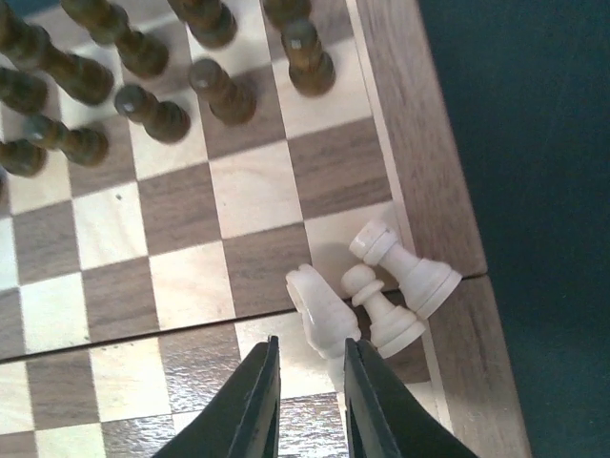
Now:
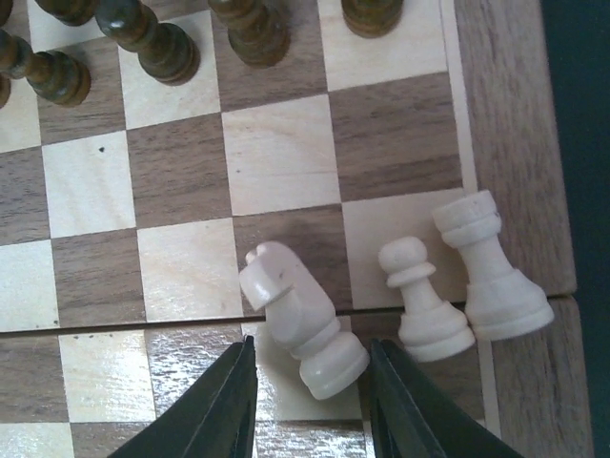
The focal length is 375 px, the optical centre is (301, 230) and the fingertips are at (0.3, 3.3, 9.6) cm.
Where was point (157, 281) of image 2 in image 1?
[166, 296]
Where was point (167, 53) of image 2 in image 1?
[165, 123]
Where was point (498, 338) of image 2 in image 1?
[430, 314]
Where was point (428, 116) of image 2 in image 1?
[361, 150]
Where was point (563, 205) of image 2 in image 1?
[468, 206]
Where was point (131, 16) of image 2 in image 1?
[139, 102]
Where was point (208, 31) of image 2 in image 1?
[195, 102]
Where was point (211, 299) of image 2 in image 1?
[210, 306]
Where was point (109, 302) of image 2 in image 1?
[129, 317]
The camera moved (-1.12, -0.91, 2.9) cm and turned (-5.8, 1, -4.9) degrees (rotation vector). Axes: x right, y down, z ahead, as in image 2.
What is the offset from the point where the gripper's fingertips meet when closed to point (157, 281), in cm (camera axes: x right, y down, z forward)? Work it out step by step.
Match in image 1: (166, 296)
Lens distortion: small
Corrected for the turn = (166, 296) rotated by (5.8, -1, 4.9) degrees = (157, 246)
Shift in y = 246 - 281 = -35 px
Pixels from centre = 246 - 230 = 16 px
Depth = (focal length × move down - pixels from centre × move ahead) / shift = (375 × (-0.91) - 16 × 2.9) / (-35) = (-341.25 - 46.4) / (-35) = -387.65 / (-35) = 11.1 cm
Right of the camera = (x - centre x) × depth / focal length = (157 - 301) × 11.1 / 375 = -4.3 cm
Down from the camera = (y - centre y) × depth / focal length = (281 - 230) × 11.1 / 375 = 1.5 cm
Offset = (right, down, depth) - fingertips = (-4.3, 1.5, 11.1) - (0.3, 3.3, 9.6) = (-4.6, -1.8, 1.5) cm
Between the fingers? no
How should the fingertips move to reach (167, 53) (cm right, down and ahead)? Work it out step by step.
Match in image 1: (165, 123)
Lens distortion: small, but there's too little parallax to triangulate reliably
Estimated depth ≈ 9.6 cm
Right of the camera = (x - centre x) × depth / focal length = (167 - 301) × 9.6 / 375 = -3.4 cm
Down from the camera = (y - centre y) × depth / focal length = (53 - 230) × 9.6 / 375 = -4.5 cm
Offset = (right, down, depth) - fingertips = (-3.4, -4.5, 9.6) - (0.3, 3.3, 9.6) = (-3.7, -7.8, 0.0) cm
Between the fingers? no
